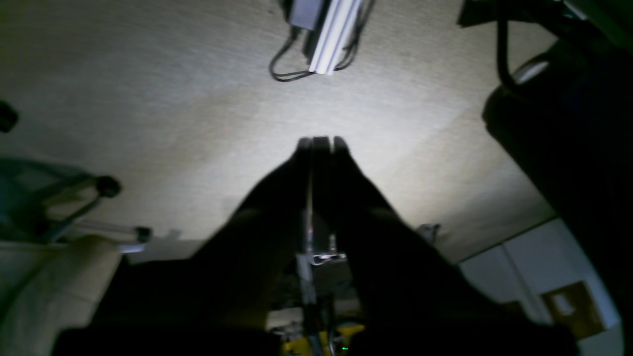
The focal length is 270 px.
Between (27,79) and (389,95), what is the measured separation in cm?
94.2

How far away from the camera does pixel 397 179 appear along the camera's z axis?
1.218 m

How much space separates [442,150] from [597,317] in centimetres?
225.6

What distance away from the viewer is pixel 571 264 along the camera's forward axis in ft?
7.062

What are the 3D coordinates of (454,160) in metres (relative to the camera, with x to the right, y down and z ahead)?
(0.574, -0.089, 1.162)

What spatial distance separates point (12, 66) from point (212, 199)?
0.684m

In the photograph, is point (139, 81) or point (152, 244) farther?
point (152, 244)

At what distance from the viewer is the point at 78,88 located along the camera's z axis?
2.204 ft

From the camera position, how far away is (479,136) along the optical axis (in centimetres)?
105.1

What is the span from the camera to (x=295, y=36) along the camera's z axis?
25.29 inches

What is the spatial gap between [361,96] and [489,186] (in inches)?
39.24

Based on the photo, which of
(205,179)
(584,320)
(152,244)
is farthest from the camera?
(584,320)

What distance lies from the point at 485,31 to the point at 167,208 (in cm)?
127.6

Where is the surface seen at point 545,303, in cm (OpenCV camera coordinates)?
(190.8, 105.0, 226.1)

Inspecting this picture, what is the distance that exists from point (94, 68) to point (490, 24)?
995 mm

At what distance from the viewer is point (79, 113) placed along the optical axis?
0.726 m

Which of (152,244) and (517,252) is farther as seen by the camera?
(517,252)

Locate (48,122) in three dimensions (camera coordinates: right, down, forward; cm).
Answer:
(-75.9, -16.1, 73.3)

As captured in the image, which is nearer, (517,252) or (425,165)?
(425,165)

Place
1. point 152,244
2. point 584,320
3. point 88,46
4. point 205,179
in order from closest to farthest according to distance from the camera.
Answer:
point 88,46, point 205,179, point 152,244, point 584,320

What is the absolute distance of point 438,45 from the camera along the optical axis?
71.7 cm

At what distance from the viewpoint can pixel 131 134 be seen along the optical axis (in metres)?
0.807

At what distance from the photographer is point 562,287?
2198 mm
